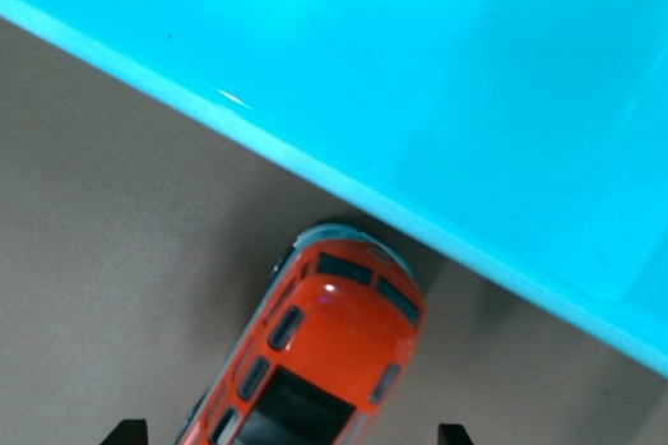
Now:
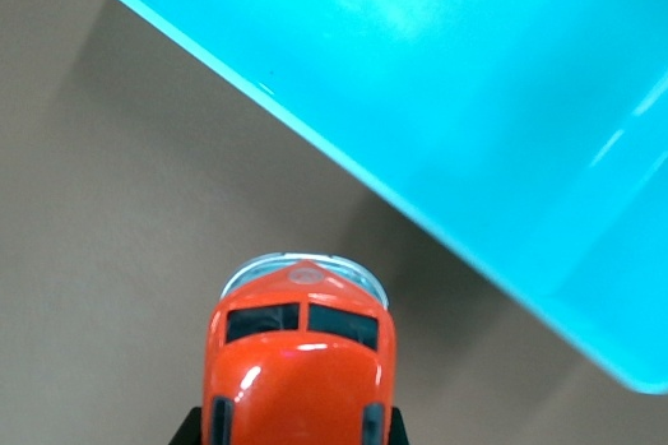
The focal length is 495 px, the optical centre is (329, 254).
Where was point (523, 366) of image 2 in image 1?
[589, 403]
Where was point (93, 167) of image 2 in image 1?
out of view
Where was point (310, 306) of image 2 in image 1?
moved
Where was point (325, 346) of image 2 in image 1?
moved
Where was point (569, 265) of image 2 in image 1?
[637, 256]
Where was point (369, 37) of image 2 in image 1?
out of view
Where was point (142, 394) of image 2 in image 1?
out of view
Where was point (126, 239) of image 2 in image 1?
[4, 306]
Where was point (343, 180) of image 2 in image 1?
[302, 179]
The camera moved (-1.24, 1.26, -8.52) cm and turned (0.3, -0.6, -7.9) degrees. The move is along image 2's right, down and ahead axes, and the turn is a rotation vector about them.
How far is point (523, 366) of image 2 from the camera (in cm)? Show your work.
Same point in image 1: (589, 403)
Lens distortion: small
With the camera's turn undone = (589, 403) rotated by (-0.3, 0.6, 7.9) degrees = (573, 442)
Disparity in y = 442 − 366 = 76 px
Pixels from centre = 442 − 254 = 188 px
Depth = (focal length × move down − pixels from centre × move ahead) ÷ disparity = (495 × 1.26 − 188 × (-8.52)) ÷ 76 = (623.7 − (-1601.76)) ÷ 76 = 2225.46 ÷ 76 = 29.3 cm
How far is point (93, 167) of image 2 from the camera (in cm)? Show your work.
Same point in image 1: out of view, so can't triangulate
Estimated depth ≈ 27.0 cm
